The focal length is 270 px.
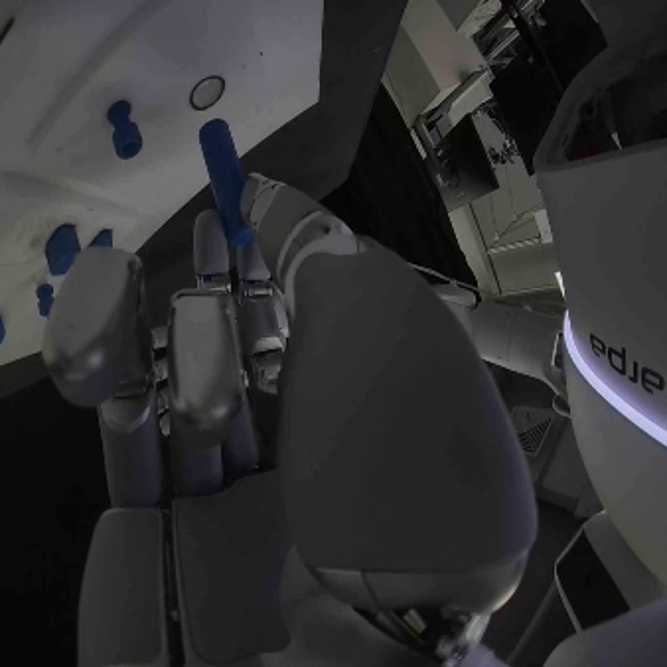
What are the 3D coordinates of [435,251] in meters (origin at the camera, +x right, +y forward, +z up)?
(0.509, 1.250, 0.319)

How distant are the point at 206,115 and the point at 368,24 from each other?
136 mm

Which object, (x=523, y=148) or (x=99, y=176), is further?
(x=523, y=148)

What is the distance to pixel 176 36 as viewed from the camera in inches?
2.80

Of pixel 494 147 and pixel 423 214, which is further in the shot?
pixel 494 147

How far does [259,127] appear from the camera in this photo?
7.34 inches

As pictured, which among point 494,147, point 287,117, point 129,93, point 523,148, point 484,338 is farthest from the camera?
point 494,147

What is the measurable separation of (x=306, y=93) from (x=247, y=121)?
60 millimetres

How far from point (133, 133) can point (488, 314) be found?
0.523 meters

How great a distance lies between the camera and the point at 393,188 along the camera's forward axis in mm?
1180

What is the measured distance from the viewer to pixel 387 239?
1200 millimetres

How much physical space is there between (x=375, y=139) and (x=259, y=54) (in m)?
1.208

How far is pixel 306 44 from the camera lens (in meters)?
0.136

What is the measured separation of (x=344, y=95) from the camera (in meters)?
0.231

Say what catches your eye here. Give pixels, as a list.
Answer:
- peg (220, 180)

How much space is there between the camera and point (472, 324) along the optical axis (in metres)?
0.463

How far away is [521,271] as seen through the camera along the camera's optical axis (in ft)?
9.740

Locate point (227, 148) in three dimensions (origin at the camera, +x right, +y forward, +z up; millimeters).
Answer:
(-51, 111, 73)
